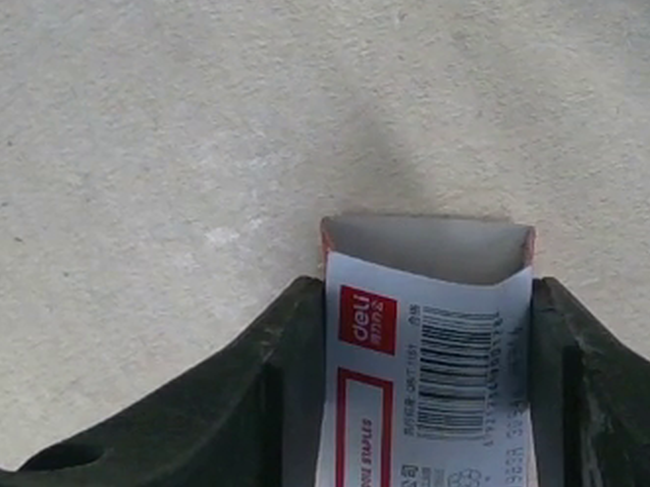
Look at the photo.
What is the distance between the camera and pixel (383,89)?

About 5.7 in.

From the camera's point of view, which is nearer: pixel (77,342) or pixel (356,421)?

Pixel (356,421).

Who's closer to the camera, pixel (617,446) or pixel (336,69)?

Pixel (617,446).

Depth check: which is nearer the camera, pixel (250,484) or pixel (107,203)?

Pixel (250,484).

